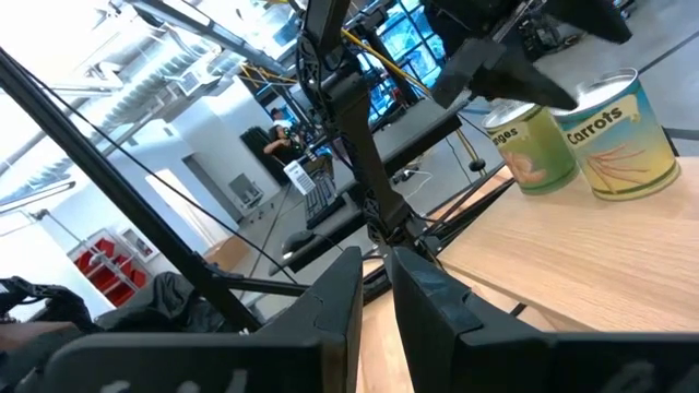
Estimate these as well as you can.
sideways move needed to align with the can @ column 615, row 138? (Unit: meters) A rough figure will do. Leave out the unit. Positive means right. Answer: 0.22
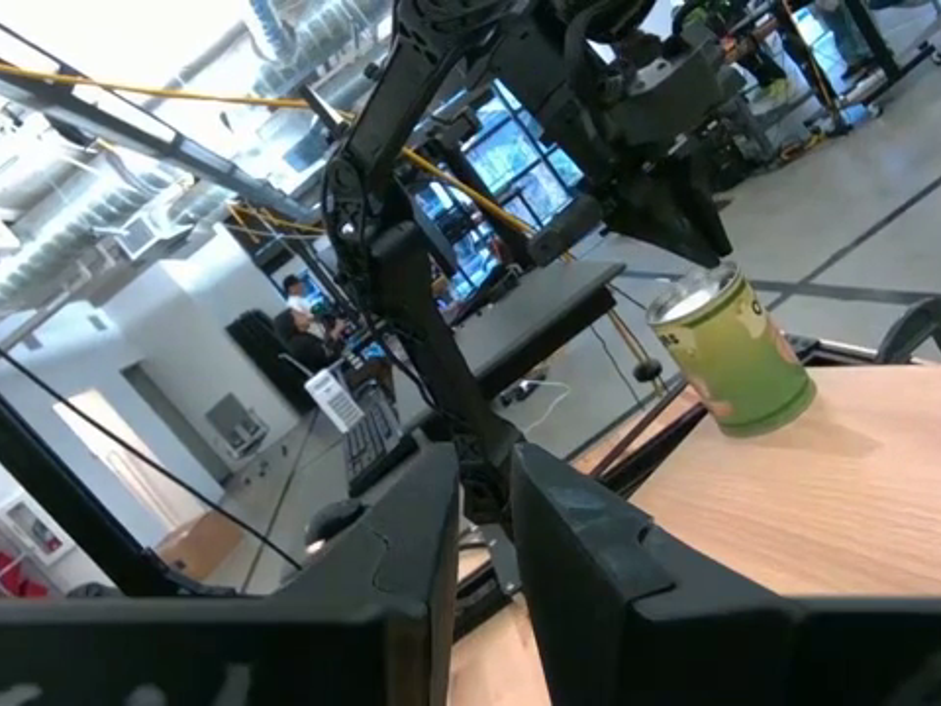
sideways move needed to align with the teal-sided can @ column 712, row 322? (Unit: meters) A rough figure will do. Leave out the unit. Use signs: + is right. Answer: 0.17
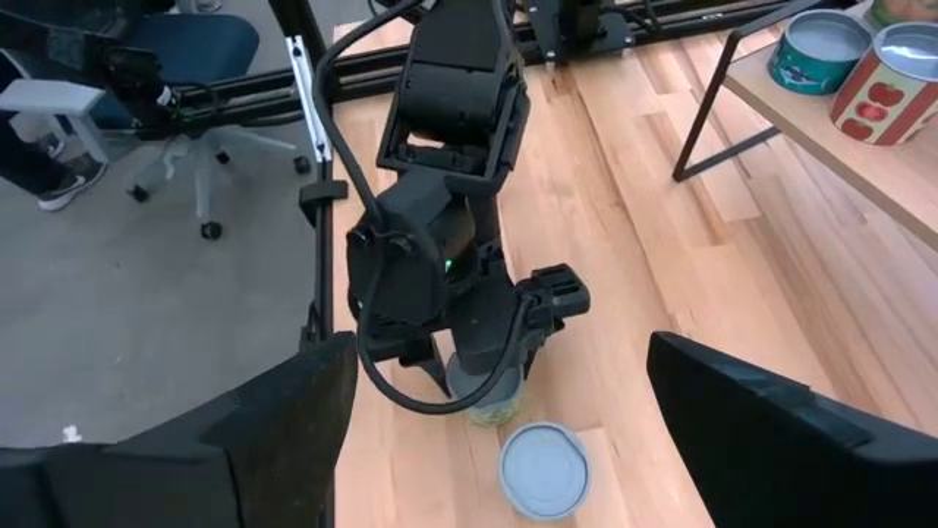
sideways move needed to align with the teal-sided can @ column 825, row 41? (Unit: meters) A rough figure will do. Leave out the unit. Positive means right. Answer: 0.28
